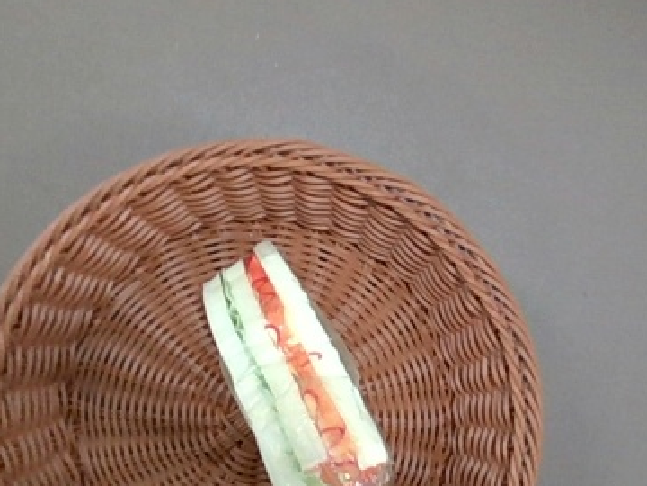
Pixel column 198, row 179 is 5.1 centimeters above the work surface.
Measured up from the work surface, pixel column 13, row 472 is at 4.4 centimeters.
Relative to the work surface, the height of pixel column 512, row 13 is 0.0 centimeters.
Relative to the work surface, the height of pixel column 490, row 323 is 5.4 centimeters.
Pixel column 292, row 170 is 5.7 centimeters above the work surface.
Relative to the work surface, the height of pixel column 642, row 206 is 0.0 centimeters.
